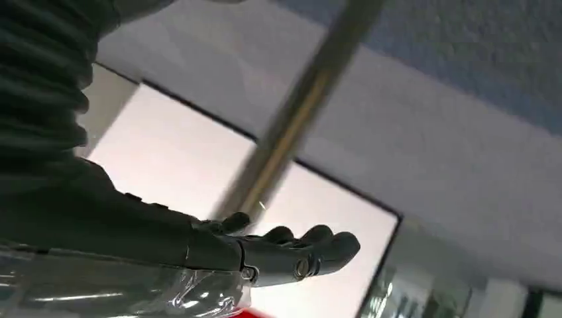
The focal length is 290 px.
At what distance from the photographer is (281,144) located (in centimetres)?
40.8

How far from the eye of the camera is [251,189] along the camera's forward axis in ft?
1.24

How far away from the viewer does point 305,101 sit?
437 mm
